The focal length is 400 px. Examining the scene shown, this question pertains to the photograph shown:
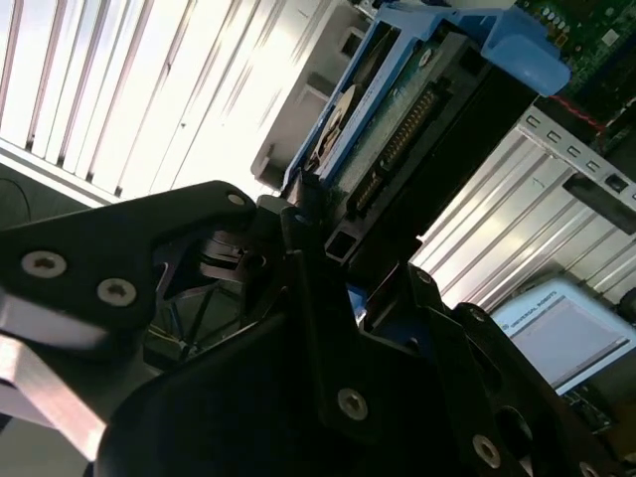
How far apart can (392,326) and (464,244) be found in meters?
0.480

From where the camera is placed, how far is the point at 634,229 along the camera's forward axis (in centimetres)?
36.6

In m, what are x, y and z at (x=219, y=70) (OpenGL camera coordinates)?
(-0.111, 0.191, -0.449)

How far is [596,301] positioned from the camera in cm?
56.8

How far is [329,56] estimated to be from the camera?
43.1cm

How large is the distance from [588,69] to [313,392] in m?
0.498

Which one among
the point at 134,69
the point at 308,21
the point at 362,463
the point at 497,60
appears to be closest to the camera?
the point at 362,463

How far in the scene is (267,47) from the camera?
43.4 cm

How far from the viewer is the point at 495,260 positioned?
568 millimetres

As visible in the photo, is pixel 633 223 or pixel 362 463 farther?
pixel 633 223

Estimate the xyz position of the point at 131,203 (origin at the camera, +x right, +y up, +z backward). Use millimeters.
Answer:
(-41, 7, -88)

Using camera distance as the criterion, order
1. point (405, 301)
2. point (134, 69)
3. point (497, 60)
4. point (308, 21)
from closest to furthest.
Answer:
point (497, 60)
point (405, 301)
point (308, 21)
point (134, 69)

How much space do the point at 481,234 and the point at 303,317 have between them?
0.523m

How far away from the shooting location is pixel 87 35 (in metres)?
0.435

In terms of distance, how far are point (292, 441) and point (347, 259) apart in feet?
0.226

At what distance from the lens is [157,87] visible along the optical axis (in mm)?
463

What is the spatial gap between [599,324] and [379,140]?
64.3cm

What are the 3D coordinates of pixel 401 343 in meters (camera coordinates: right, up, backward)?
(0.023, -0.029, -0.107)

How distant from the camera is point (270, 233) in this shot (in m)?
0.114

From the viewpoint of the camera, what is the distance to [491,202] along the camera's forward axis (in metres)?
0.521

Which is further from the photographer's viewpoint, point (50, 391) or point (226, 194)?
point (226, 194)

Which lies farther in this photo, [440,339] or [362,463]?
[440,339]

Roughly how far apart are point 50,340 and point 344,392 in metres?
0.048
